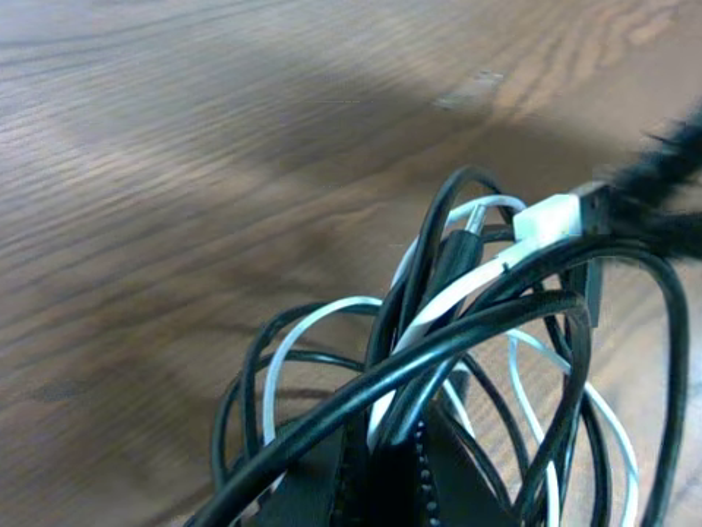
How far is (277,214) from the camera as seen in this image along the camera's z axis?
0.951 ft

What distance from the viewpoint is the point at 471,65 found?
39.6 centimetres

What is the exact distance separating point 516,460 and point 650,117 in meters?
0.346

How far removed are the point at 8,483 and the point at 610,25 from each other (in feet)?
1.968

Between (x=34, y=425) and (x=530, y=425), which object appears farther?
(x=530, y=425)

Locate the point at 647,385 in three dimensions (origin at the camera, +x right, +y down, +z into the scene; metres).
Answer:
(0.184, 0.076, 0.281)

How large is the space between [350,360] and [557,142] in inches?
9.98

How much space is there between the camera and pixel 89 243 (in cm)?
26.0

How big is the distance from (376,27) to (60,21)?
0.228 m

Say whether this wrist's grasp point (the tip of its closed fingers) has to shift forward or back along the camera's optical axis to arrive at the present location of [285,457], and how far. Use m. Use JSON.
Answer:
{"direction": "back", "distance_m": 0.025}

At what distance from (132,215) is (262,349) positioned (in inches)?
4.31

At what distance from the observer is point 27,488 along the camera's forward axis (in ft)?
0.674

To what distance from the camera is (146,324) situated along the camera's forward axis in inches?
9.68

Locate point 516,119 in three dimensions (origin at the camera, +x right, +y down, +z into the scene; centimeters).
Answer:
(13.4, -11.7, 37.5)

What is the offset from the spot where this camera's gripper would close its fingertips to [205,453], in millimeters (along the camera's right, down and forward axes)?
(-73, 53, 128)

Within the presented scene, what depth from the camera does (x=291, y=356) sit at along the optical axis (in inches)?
9.79

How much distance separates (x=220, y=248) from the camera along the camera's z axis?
27.3 cm

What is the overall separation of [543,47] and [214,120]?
31.3 cm

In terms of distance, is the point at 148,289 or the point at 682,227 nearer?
the point at 682,227

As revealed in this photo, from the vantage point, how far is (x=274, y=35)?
365mm

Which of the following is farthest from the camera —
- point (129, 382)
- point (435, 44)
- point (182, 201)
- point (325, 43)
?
point (435, 44)

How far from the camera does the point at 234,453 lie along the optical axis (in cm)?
22.4

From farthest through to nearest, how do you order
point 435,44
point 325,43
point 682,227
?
point 435,44 → point 325,43 → point 682,227

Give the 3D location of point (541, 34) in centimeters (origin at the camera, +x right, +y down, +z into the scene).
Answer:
(18.3, -22.0, 44.1)

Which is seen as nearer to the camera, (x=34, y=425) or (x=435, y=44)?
(x=34, y=425)

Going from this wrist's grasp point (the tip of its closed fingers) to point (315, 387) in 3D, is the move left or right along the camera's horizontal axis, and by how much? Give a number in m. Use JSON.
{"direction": "left", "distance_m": 0.024}

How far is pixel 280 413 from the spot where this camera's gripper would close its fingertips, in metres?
0.152
